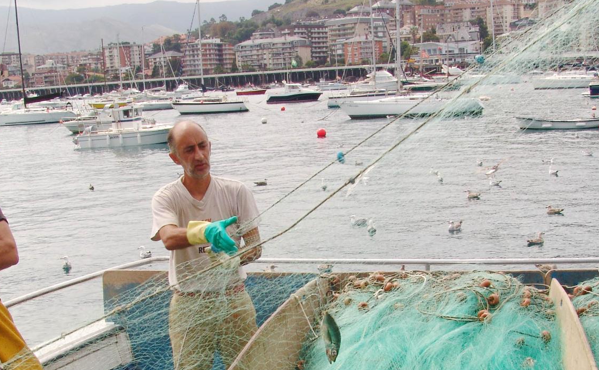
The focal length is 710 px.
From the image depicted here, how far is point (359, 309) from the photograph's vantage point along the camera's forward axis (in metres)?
4.60

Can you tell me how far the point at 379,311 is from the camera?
14.6 feet

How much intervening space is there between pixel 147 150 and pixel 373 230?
82.2 feet

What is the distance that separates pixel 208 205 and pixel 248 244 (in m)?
0.32

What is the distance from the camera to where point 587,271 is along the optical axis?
5053 mm

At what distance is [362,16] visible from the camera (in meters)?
65.8

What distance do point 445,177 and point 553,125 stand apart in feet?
40.0

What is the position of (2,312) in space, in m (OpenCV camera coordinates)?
(-1.45, 0.63, 3.49)

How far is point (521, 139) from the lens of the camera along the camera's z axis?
96.4ft

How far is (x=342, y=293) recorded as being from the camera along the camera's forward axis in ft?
16.2

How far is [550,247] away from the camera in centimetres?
1343

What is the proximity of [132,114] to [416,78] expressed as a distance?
897 inches

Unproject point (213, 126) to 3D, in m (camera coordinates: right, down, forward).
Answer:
(-6.25, -4.25, 52.49)

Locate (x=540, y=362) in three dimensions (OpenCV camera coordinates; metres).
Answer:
(1.34, 0.99, 3.81)

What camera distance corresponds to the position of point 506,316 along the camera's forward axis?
4167mm

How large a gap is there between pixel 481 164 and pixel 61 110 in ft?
175

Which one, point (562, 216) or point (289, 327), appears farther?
point (562, 216)

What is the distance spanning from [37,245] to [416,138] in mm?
13939

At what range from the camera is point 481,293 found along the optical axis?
173 inches

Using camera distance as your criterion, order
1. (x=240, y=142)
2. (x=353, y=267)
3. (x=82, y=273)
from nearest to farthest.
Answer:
(x=353, y=267) < (x=82, y=273) < (x=240, y=142)

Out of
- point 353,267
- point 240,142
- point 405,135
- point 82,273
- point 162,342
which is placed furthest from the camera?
point 240,142

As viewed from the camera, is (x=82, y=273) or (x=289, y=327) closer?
(x=289, y=327)

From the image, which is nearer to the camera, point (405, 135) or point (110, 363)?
point (405, 135)
